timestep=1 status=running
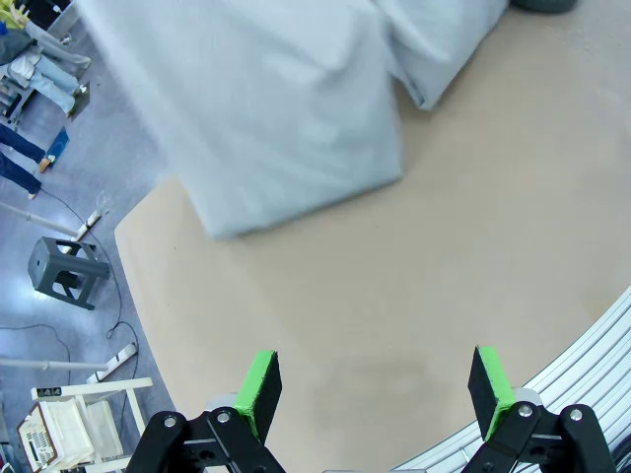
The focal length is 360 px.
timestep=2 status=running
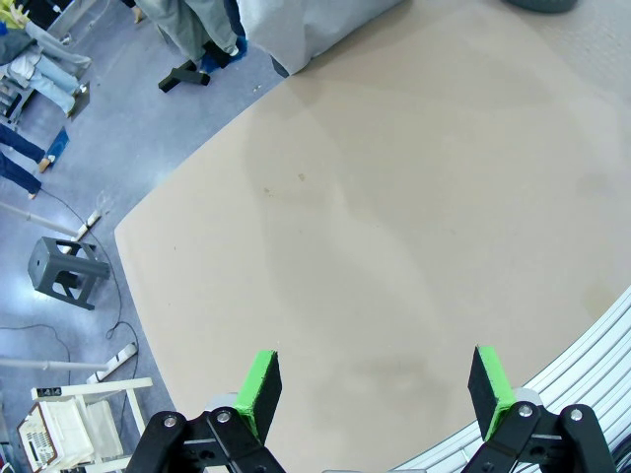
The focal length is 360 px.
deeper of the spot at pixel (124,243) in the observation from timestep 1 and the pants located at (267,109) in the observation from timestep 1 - The spot at pixel (124,243) in the observation from timestep 1.
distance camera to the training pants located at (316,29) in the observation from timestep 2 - 50 cm.
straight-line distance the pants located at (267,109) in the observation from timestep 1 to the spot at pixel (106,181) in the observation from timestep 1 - 218 cm.
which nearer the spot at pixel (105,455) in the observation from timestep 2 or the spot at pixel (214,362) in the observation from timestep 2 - The spot at pixel (214,362) in the observation from timestep 2.
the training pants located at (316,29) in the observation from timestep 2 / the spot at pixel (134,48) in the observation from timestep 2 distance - 280 cm.
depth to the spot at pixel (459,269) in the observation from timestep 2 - 41 cm.
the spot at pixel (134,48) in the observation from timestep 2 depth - 245 cm.
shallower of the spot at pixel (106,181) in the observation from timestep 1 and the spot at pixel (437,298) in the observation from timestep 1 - The spot at pixel (437,298) in the observation from timestep 1.
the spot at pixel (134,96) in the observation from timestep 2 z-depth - 222 cm.
